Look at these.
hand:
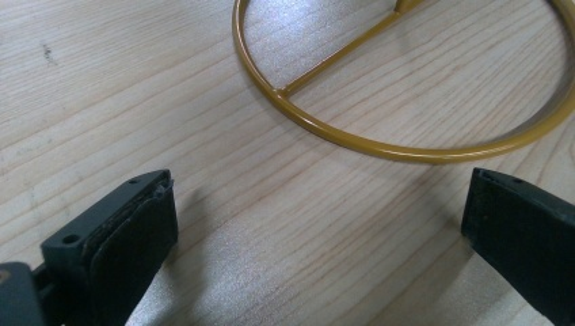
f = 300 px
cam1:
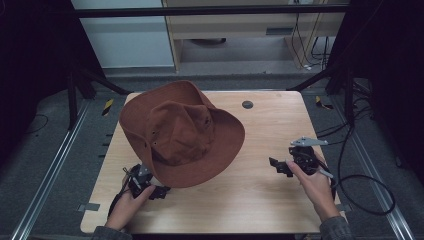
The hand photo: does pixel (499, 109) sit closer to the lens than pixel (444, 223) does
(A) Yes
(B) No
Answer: B
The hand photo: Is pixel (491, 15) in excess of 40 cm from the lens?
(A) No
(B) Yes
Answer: A
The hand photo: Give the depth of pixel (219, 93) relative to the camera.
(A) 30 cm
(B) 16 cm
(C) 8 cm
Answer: B
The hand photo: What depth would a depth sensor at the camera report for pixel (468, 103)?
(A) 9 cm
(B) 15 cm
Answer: B
